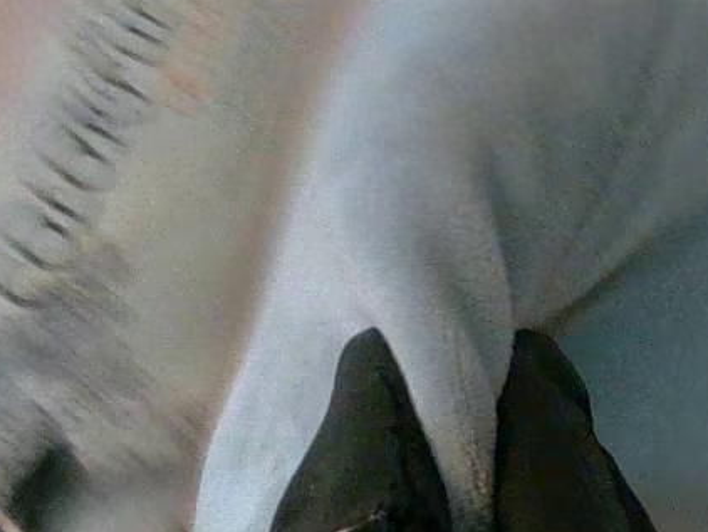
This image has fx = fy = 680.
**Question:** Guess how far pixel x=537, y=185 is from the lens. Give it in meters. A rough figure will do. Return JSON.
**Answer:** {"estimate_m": 0.10}

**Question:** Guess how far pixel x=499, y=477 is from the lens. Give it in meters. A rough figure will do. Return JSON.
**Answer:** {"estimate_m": 0.06}

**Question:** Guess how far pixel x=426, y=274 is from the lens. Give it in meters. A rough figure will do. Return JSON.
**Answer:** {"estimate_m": 0.08}

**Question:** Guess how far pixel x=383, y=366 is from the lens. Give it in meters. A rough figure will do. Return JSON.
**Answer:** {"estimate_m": 0.07}

